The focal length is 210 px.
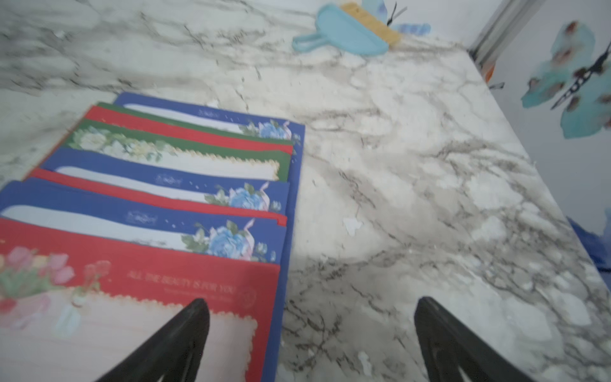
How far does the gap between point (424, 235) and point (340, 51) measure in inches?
9.52

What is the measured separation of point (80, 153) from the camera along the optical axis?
0.158 m

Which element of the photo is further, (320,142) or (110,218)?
(320,142)

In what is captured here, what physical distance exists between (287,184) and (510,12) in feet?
1.509

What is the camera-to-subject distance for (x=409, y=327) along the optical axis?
5.45 inches

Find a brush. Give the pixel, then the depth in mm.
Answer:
(347, 33), 300 mm

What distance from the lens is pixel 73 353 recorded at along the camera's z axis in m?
0.106

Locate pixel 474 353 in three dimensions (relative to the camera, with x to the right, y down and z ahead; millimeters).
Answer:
(50, 46, 64)

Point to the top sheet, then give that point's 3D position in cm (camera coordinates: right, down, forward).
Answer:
[172, 286], at (-7.9, 5.3, 12.6)

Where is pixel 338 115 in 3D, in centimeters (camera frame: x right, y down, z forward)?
(3.3, -7.3, 22.6)

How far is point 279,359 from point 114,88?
0.251 meters

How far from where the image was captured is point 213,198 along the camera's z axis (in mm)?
157

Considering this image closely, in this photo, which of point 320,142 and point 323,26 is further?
point 323,26

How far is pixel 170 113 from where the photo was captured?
19.1 cm

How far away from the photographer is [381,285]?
0.487ft

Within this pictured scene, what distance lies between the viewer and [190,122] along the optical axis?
19.0cm

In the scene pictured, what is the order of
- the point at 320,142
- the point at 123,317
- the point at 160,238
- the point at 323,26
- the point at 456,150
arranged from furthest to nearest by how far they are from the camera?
the point at 323,26, the point at 456,150, the point at 320,142, the point at 160,238, the point at 123,317

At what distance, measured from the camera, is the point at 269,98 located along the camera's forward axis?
0.728 feet

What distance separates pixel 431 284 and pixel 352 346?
72 millimetres
